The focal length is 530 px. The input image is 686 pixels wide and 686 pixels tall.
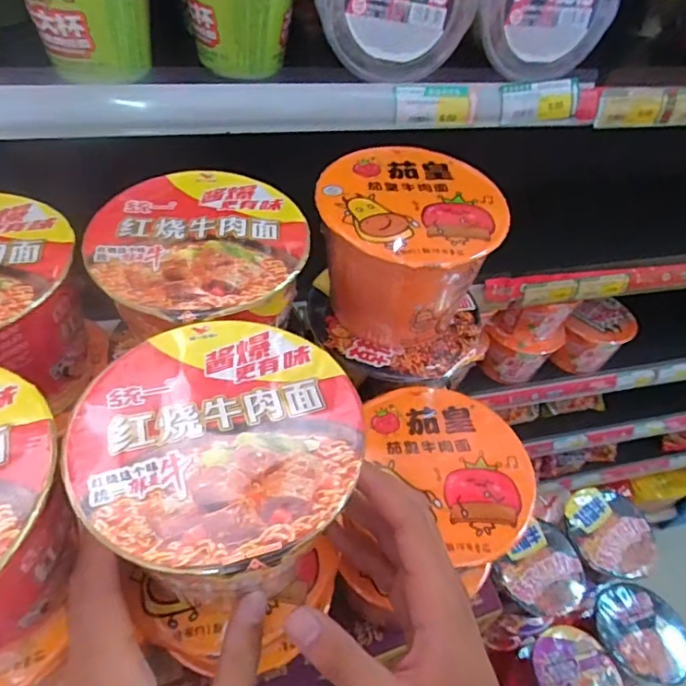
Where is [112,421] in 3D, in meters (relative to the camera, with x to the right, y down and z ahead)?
(-0.107, 0.036, 0.244)

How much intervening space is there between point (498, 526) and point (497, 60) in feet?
1.44

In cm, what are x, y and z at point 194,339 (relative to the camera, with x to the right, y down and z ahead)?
(-7.9, -0.2, 28.1)

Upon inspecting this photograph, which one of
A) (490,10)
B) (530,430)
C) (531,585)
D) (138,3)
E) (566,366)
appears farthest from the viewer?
(530,430)

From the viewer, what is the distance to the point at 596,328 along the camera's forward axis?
0.94 meters

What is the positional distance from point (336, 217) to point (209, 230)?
0.08m

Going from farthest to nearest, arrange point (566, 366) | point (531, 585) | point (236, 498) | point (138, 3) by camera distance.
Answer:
point (566, 366) > point (531, 585) > point (138, 3) > point (236, 498)

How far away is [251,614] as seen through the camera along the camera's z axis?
254mm

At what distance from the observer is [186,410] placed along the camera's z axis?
25.3 centimetres

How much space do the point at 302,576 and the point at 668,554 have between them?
63.00 inches

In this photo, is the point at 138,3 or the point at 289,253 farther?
the point at 138,3

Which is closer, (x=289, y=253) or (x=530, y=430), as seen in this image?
(x=289, y=253)

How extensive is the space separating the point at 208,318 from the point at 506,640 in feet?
2.87

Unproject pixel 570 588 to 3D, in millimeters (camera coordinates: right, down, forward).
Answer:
(335, 362, 777)

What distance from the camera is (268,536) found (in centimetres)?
21.4

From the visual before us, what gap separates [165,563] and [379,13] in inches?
18.77

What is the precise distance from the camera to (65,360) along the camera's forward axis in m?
0.34

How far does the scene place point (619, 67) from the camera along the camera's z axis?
744 mm

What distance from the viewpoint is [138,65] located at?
1.526 ft

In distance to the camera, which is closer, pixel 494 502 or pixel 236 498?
pixel 236 498

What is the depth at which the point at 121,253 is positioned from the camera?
315mm

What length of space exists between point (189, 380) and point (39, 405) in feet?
0.22

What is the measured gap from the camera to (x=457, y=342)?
1.414 ft
